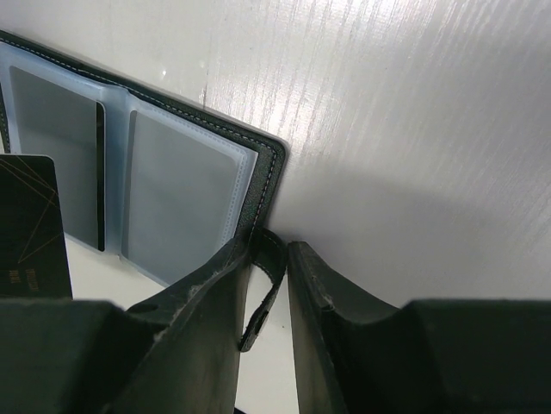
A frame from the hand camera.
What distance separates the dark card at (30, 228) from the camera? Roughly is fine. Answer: Around 14 centimeters.
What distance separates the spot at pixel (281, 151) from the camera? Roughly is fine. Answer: Around 13 centimeters.
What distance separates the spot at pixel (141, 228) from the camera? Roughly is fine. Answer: Around 17 centimeters.
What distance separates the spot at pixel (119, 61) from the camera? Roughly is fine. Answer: Around 15 centimeters.
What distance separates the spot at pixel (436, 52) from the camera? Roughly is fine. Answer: Around 10 centimeters.
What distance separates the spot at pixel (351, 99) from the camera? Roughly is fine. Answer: Around 12 centimeters.
